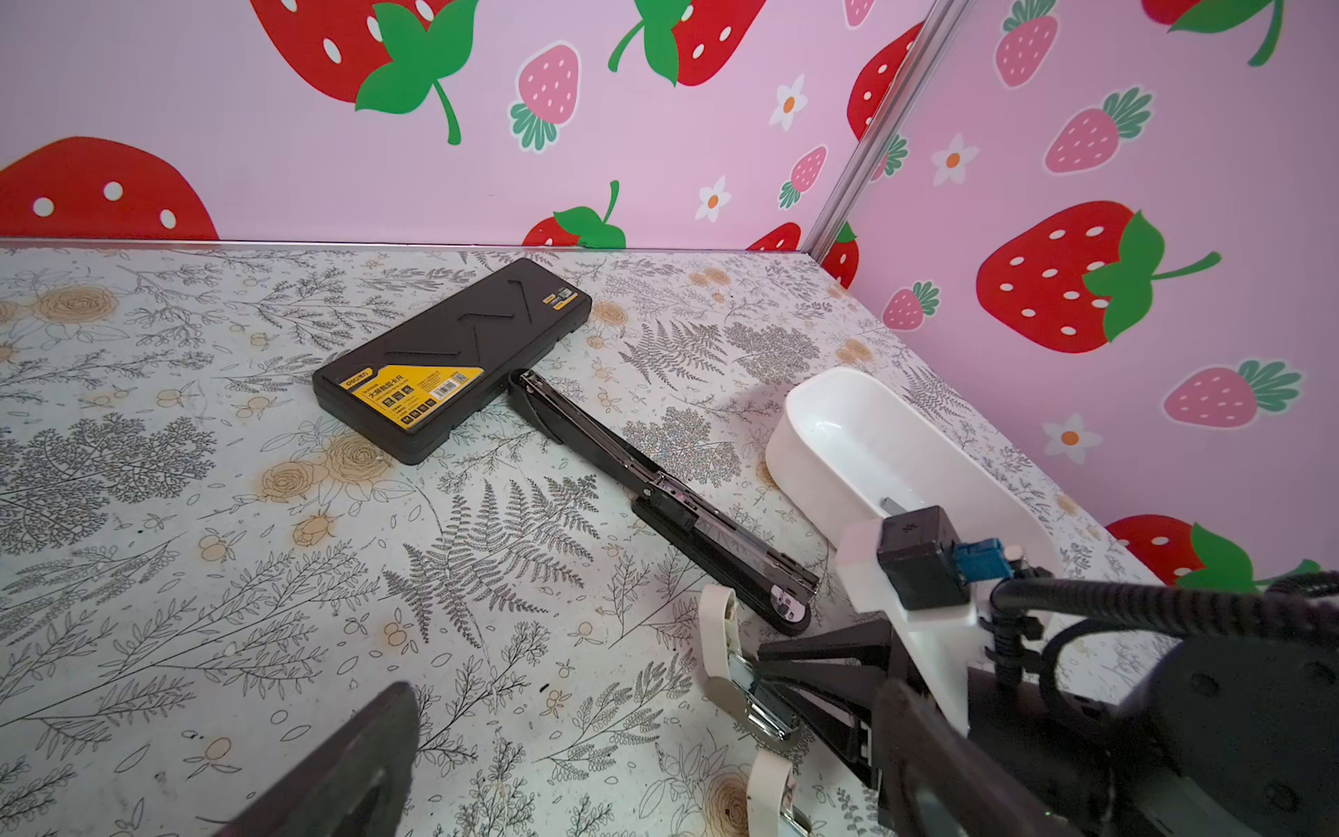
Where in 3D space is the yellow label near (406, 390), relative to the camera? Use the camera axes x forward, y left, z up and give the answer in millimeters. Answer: [337, 175, 32]
